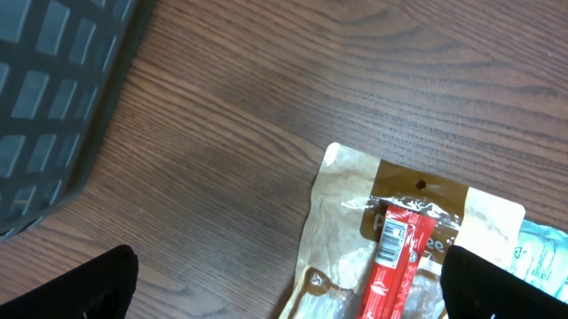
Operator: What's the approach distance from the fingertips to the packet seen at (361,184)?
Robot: 13.4cm
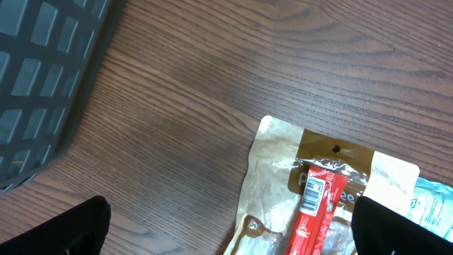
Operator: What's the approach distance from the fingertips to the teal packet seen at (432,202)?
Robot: 9.3cm
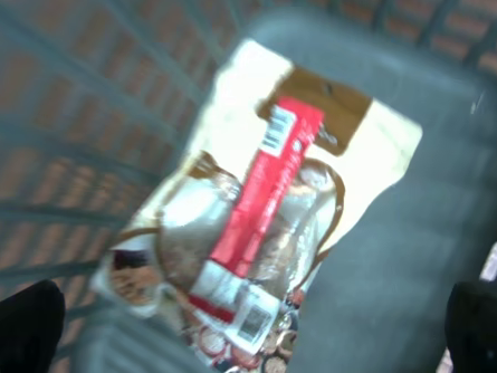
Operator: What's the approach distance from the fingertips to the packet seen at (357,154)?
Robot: 16.6cm
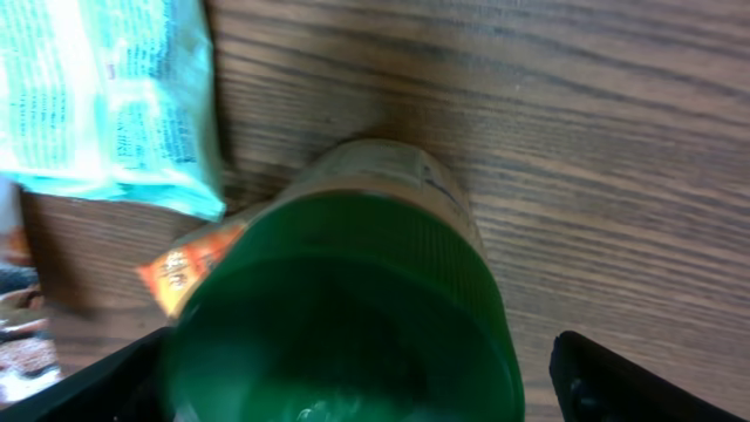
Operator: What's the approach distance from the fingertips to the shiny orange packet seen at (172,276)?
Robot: 4.2cm
